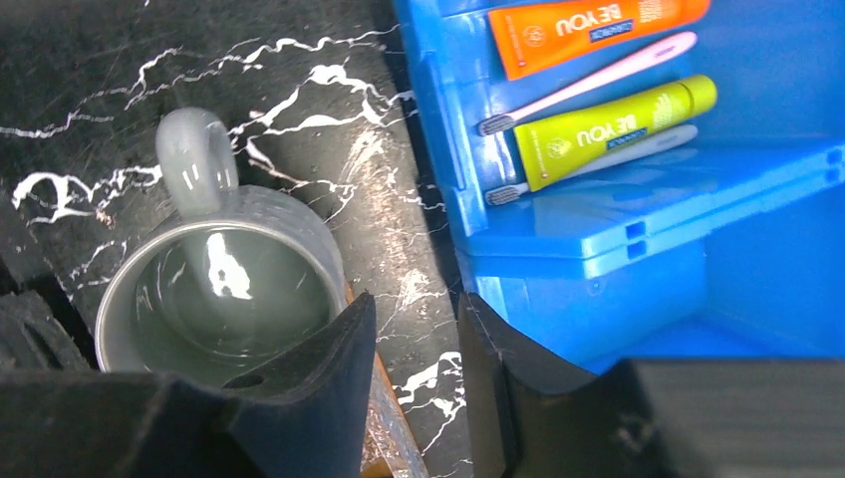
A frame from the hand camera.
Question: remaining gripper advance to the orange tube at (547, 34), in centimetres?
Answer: About 19.4 centimeters

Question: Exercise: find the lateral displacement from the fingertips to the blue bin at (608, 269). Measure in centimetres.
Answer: 9.8 centimeters right

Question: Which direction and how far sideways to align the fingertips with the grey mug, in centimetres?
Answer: 10.2 centimeters left

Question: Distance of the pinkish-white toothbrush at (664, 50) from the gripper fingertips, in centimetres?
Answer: About 28.7 centimeters

